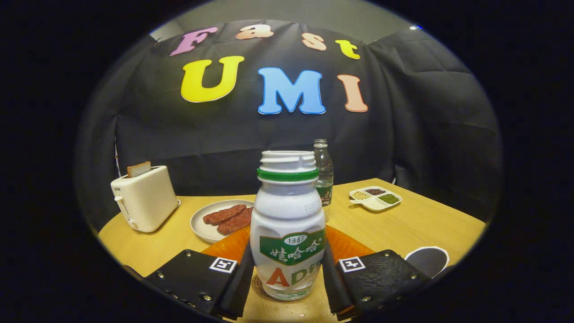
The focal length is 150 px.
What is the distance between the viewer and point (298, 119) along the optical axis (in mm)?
625

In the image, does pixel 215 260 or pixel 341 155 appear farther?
pixel 341 155

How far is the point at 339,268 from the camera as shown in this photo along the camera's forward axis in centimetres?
6.2

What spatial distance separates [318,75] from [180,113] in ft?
2.29

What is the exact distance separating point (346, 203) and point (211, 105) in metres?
0.66

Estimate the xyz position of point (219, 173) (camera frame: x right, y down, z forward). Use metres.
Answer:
(-0.293, 0.031, 0.552)

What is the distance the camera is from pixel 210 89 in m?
0.48

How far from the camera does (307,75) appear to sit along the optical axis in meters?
0.60

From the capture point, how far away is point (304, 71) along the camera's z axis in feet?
1.95

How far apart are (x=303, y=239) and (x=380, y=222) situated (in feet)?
0.97

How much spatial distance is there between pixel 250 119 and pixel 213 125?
15.6 cm

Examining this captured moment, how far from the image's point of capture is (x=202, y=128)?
50.1 centimetres

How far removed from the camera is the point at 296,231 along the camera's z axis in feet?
0.27

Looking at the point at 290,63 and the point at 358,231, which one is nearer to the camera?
the point at 358,231

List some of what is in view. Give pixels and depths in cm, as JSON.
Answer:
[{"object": "bottle", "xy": [287, 233], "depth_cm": 8.1}]

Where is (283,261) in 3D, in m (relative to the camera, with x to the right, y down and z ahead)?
(-0.005, 0.075, 0.082)

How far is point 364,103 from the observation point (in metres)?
0.73

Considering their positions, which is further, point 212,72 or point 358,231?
point 212,72
